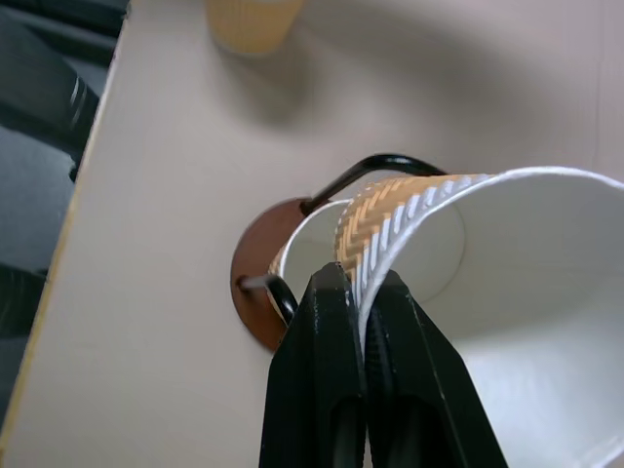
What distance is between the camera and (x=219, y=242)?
0.268m

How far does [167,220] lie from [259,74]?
0.130 m

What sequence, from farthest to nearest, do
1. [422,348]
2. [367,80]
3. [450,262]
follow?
[367,80] → [450,262] → [422,348]

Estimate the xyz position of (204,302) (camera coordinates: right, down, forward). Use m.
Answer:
(-0.069, 0.046, 0.260)

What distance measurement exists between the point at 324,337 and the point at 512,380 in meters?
0.083

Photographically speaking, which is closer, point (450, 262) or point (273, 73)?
point (450, 262)

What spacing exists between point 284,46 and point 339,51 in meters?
0.048

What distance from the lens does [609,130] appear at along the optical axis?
1.322 feet

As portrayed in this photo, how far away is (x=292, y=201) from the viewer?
0.279 meters

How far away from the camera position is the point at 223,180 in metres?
0.274

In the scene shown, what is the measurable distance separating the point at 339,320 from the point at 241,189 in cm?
22.3

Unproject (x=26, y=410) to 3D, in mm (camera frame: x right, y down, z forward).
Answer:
(-167, 106, 227)

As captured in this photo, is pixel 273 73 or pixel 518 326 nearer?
pixel 518 326

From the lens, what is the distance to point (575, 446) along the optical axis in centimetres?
9.9

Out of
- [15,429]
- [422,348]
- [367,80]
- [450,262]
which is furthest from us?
[367,80]

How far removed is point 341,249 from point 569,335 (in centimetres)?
7.4

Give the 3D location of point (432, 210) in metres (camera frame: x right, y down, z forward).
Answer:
(0.025, -0.005, 0.076)

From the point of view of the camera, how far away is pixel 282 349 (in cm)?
6.6

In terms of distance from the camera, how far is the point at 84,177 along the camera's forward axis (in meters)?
0.248

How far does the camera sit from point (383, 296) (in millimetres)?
72

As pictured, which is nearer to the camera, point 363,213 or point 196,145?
point 363,213

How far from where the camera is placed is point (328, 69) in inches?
12.18

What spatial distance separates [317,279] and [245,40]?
25.3cm
